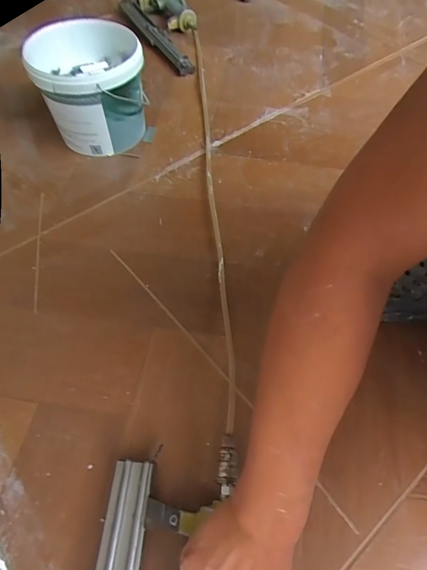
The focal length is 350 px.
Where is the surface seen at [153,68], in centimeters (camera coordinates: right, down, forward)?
(-13.9, -50.3, 82.2)

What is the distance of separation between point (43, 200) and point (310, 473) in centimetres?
58.4

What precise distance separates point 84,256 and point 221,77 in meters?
0.52

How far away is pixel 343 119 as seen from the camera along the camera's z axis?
735 millimetres

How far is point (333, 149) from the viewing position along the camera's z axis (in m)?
0.69

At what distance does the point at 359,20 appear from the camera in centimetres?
96.0

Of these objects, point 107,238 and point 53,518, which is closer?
point 53,518

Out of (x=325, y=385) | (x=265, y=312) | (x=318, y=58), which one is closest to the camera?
(x=325, y=385)

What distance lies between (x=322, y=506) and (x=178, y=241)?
1.335 feet

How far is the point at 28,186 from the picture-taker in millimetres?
631

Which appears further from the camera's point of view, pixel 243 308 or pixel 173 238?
pixel 173 238

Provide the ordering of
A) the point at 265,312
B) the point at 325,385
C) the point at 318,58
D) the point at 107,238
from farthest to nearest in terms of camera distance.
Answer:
the point at 318,58 > the point at 107,238 > the point at 265,312 > the point at 325,385

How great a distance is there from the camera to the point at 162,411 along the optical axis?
43.7cm

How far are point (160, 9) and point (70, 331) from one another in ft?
2.92

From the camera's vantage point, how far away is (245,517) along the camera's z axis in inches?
11.63

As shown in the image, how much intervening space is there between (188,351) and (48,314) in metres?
0.21

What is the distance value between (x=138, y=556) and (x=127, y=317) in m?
0.28

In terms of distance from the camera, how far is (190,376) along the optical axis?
1.514 feet

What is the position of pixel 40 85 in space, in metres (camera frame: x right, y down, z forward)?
(-0.270, -0.312, 0.553)

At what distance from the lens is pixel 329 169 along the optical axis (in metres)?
0.65

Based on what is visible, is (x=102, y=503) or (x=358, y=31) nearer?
(x=102, y=503)

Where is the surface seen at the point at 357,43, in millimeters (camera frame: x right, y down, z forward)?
(370, -620, 909)

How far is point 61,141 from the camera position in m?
0.68
